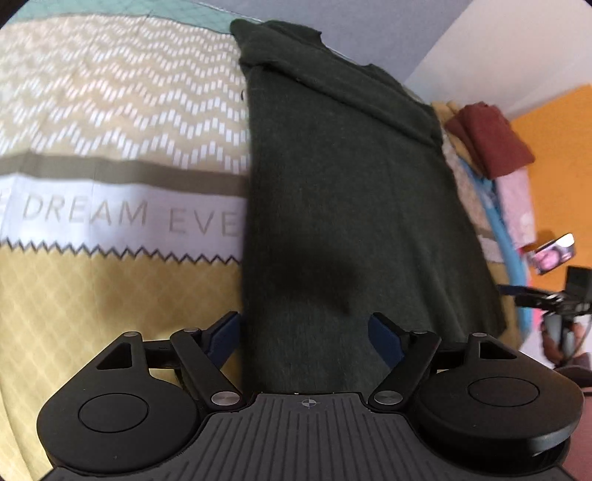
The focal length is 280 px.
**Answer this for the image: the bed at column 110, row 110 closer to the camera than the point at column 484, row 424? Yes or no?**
no

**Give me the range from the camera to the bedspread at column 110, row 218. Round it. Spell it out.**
fifteen centimetres

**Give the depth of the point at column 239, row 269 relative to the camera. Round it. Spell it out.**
nineteen centimetres

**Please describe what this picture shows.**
A dark long garment lies spread on a bed with a patterned cover, with a black gripper in the foreground and another gripper, a person's hand and folded fabrics at the right.

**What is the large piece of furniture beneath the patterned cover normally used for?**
It is normally used for sleeping or resting.

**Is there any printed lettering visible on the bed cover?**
Yes, there is.

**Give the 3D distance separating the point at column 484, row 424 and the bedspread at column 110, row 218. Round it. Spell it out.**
twenty-one centimetres

